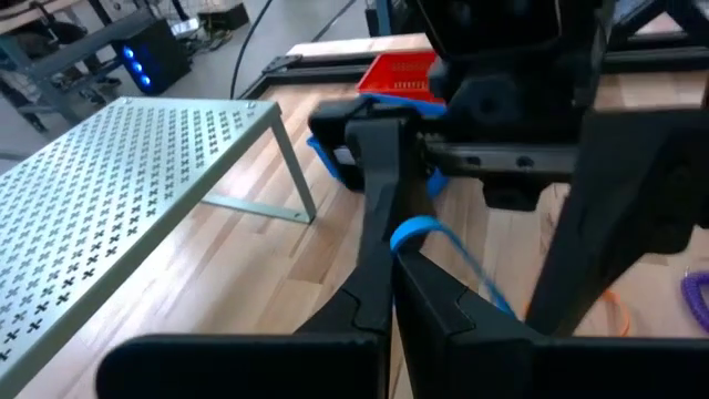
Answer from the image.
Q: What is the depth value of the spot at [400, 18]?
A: 176.2 centimetres
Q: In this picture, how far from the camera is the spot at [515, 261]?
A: 29.9 centimetres
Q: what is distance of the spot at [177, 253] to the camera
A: 39.4 centimetres
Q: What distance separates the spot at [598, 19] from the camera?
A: 12.0 centimetres
